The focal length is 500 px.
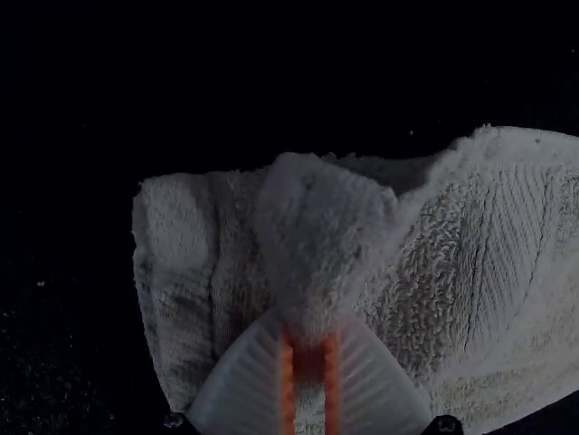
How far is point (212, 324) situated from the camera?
0.411ft

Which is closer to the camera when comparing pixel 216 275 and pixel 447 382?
pixel 216 275

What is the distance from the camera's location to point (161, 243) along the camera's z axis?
120 mm

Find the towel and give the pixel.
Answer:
(498, 263)

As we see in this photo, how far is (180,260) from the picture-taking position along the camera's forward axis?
12.2 centimetres

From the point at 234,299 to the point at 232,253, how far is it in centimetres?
1.2

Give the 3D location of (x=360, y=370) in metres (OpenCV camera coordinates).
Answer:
(0.010, 0.033, 0.112)

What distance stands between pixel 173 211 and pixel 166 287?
19 mm

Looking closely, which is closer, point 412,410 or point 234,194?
point 412,410

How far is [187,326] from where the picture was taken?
12.3 centimetres

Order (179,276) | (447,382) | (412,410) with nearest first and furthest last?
(412,410) < (179,276) < (447,382)

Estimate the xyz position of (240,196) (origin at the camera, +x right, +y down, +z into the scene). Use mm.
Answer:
(-19, -8, 128)

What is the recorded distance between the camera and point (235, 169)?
13.3cm

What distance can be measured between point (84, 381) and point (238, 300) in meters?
0.051

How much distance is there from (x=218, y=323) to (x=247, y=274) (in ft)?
0.049

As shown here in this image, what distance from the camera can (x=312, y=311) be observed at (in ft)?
0.413

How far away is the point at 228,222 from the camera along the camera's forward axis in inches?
4.98

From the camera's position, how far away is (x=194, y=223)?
12.3 centimetres
